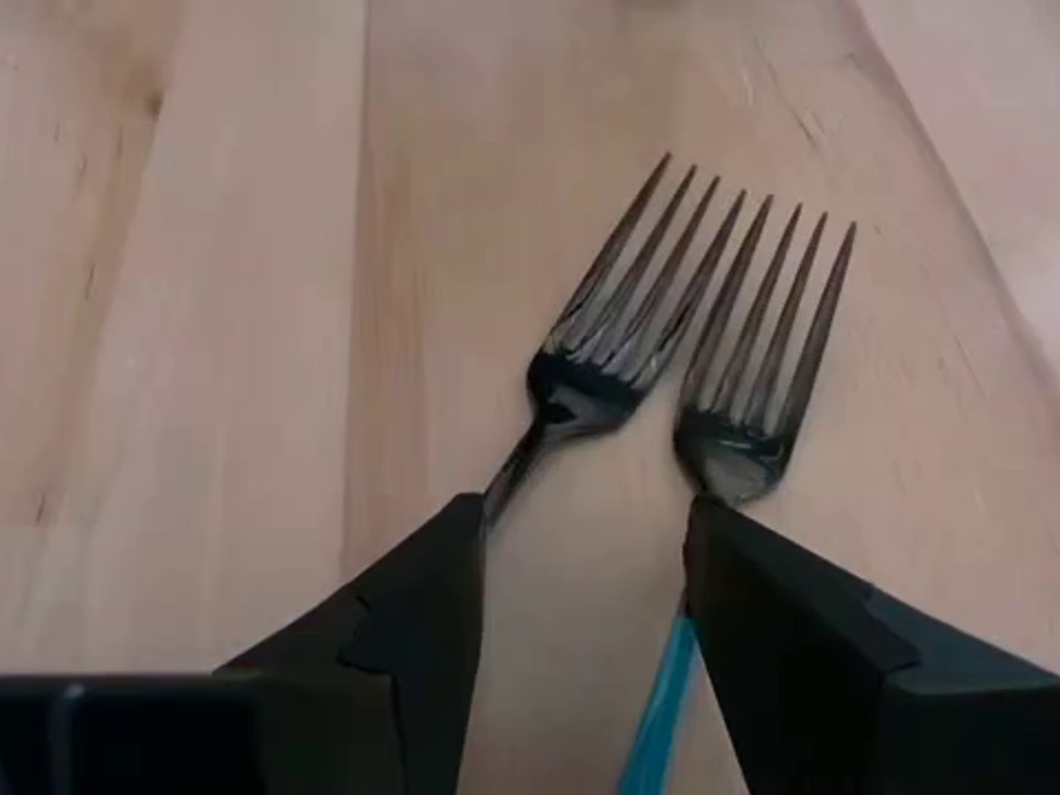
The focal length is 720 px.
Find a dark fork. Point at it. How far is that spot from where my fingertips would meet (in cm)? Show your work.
Where the fingertips would meet: pixel (597, 524), depth ≈ 10.9 cm
Dark fork: pixel (606, 352), depth ≈ 12.7 cm
Forward = object depth − fingertip depth = 12.7 − 10.9 = 1.8 cm
Right of the fingertips ≈ 0.3 cm
Down from the fingertips ≈ -2.7 cm
Distance = √(forward² + right² + down²) = √(1.8² + 0.3² + (-2.7)²) = 3.3 cm
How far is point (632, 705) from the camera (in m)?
0.10
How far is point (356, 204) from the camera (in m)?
0.14
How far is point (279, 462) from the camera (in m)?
0.12
